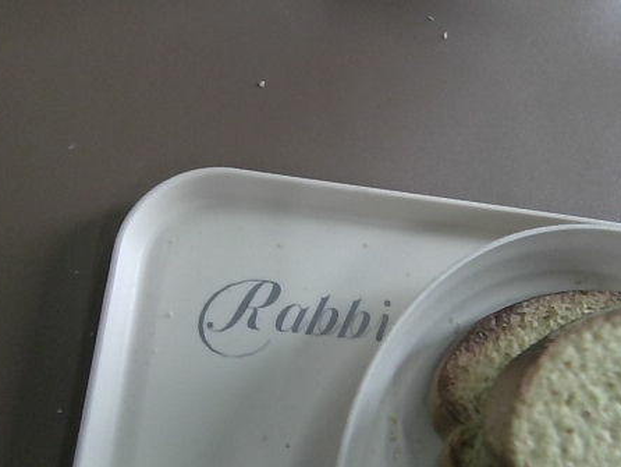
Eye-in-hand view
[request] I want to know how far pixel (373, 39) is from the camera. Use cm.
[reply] 28 cm
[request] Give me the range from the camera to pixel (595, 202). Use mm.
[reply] 269 mm
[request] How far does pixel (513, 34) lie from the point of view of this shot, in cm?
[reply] 29 cm
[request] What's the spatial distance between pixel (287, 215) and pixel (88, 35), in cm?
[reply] 10 cm
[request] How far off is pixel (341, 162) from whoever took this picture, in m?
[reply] 0.25 m
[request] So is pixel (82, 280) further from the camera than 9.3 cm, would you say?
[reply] Yep
